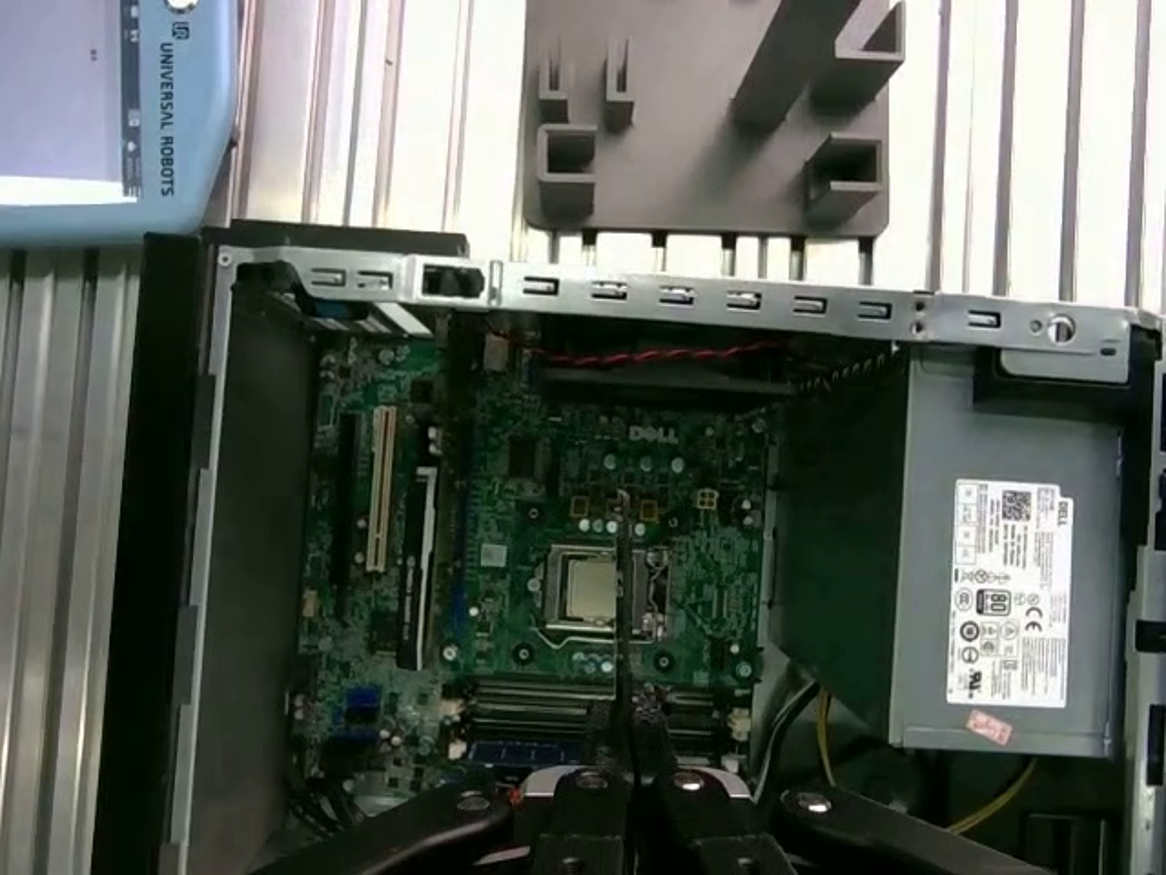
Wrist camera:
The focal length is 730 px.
### 300 millimeters wide hole, the power supply at (993, 584) pass or not
Return a boolean.
true

### How far away from the viewer does the power supply at (993, 584) sit? Give it in mm.
249 millimeters

### Distance, the power supply at (993, 584) to the processor at (587, 587)? Give it in mm.
194 millimeters

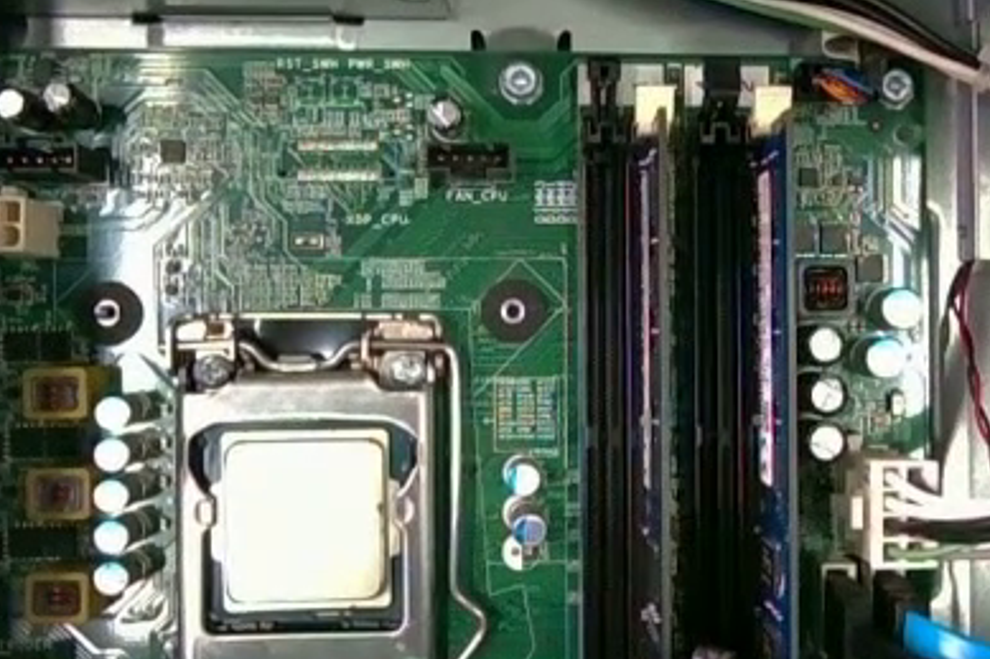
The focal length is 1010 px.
### 57 millimeters wide hole, the processor socket at (309, 522) pass or not
Return a boolean.
true

### How far away from the viewer does the processor socket at (309, 522) sit? Give it in mm.
182 millimeters

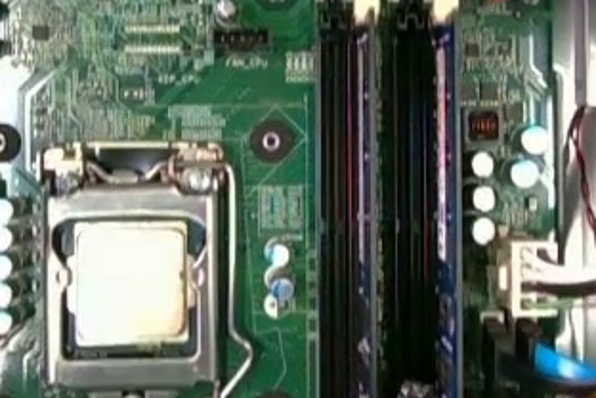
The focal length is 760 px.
### How far away from the viewer does the processor socket at (130, 282) sit? Give it in mm.
203 millimeters

